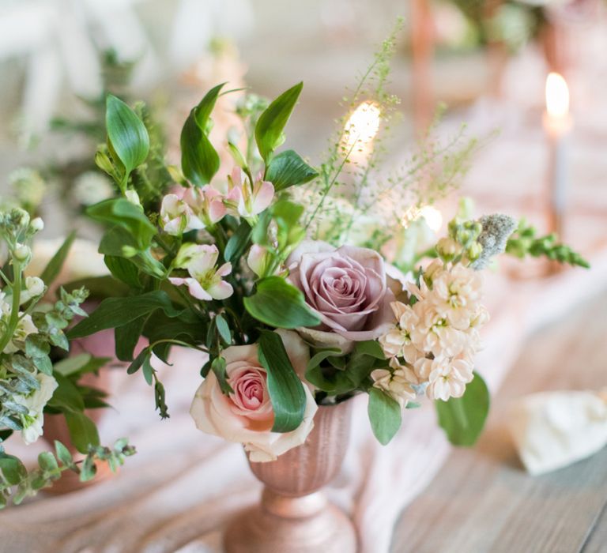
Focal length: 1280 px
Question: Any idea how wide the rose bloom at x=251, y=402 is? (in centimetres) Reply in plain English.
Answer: Around 7.4 centimetres, I'd say.

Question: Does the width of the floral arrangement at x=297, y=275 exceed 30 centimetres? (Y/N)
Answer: N

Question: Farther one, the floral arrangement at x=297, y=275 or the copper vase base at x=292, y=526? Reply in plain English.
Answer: The copper vase base is deeper.

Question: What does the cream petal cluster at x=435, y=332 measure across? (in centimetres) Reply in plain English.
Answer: It's about 5.3 centimetres across.

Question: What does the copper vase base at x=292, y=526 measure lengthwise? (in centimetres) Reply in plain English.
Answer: About 8.5 centimetres.

